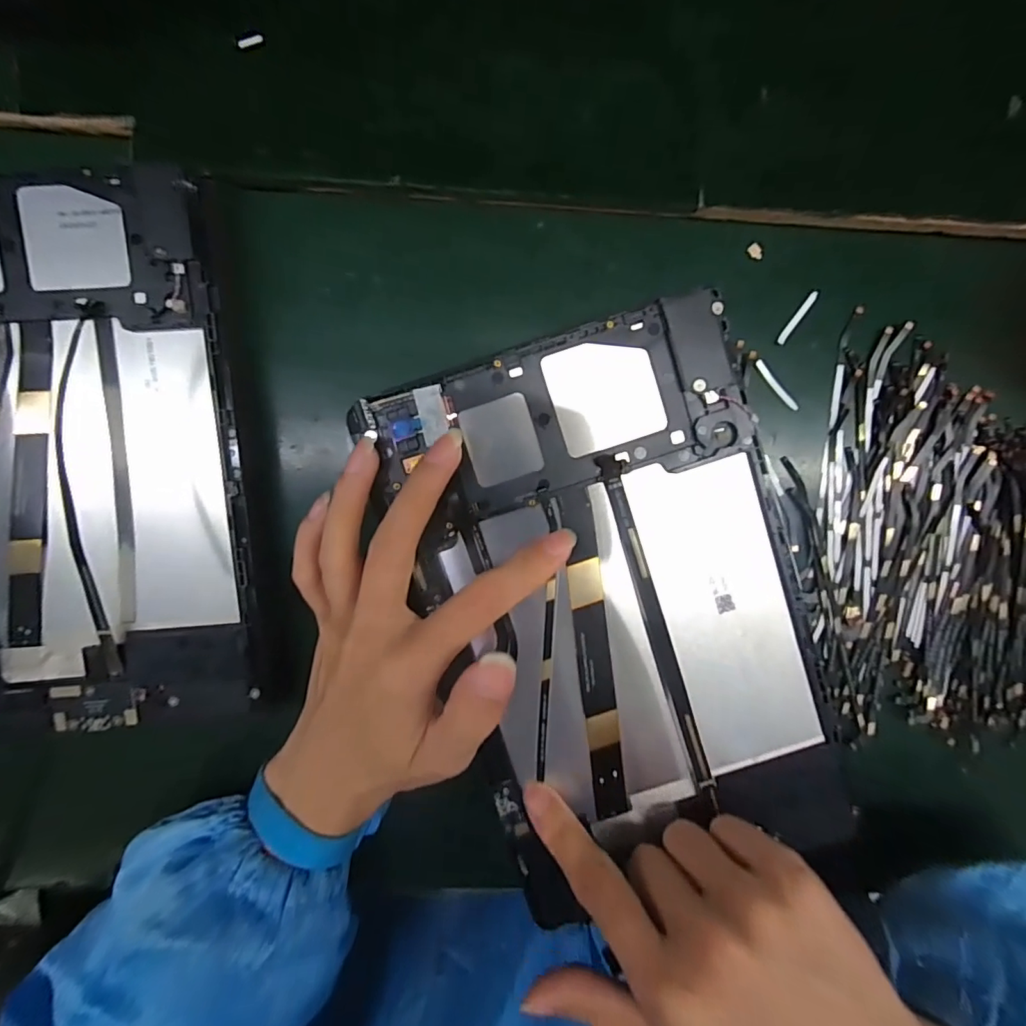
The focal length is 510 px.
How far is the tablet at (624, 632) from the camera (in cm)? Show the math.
Opposite edges: (636, 310), (804, 850)
Physical size ≈ 23.2 cm
Apparent size = √((804 - 636)² + (850 - 310)²) = 566 px
Distance from the camera = focal length × physical size / apparent size = 510 × 23.2 / 566 = 20.9 cm
